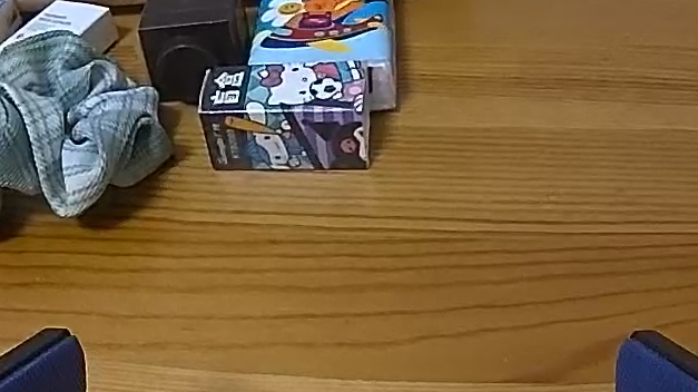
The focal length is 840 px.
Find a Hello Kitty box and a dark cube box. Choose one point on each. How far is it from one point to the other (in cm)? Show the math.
Hello Kitty box: at (287, 117), depth ≈ 24.8 cm
Dark cube box: at (196, 28), depth ≈ 27.2 cm
Difference across the image ≈ 4.5 cm
Depth difference = 27.2 − 24.8 = 2.4 cm
Total distance = √(difference across the image² + depth difference²) = √(4.5² + 2.4²) = 5.1 cm
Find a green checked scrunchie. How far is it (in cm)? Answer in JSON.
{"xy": [46, 134], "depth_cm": 23.2}
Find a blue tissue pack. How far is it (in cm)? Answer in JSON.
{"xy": [330, 22], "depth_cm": 28.2}
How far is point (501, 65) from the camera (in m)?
0.295
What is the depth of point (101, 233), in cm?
24.4
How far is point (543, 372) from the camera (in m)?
0.199
